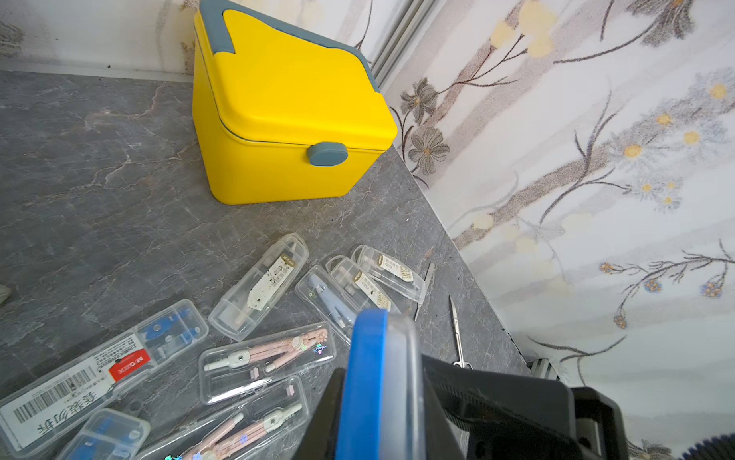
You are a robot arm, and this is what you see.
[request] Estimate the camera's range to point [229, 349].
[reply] From the viewpoint of this photo, point [229, 349] is 27.6 centimetres away.
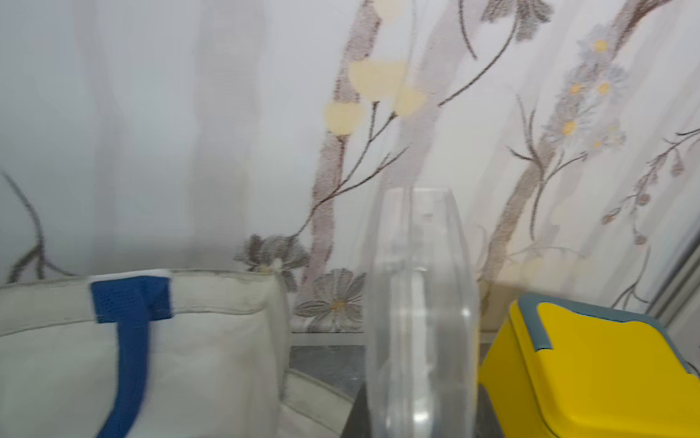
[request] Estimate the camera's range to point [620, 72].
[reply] From the viewpoint of this photo, point [620, 72] is 43.5 centimetres away.
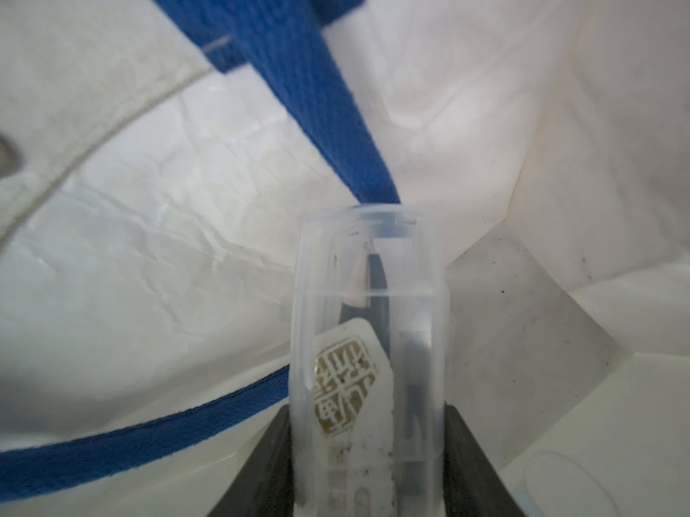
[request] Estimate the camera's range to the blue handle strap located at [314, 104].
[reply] From the viewpoint of this photo, the blue handle strap located at [314, 104] is 6.9 centimetres away.
